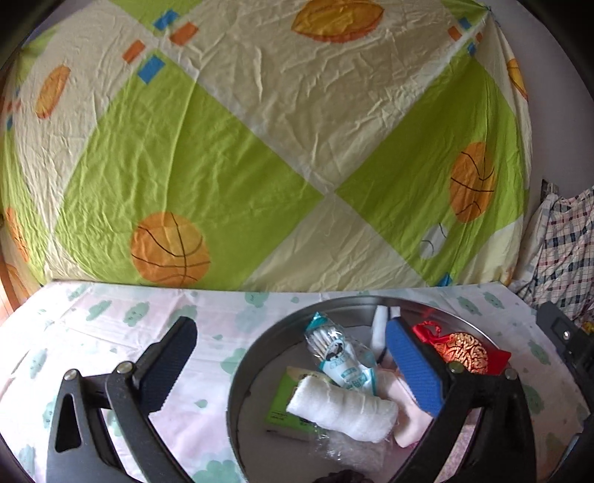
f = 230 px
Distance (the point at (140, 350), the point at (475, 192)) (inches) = 23.9
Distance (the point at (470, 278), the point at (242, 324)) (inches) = 19.0
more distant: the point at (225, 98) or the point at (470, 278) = point at (470, 278)
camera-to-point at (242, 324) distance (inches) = 12.1
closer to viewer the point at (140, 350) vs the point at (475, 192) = point at (140, 350)
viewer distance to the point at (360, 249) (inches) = 14.4
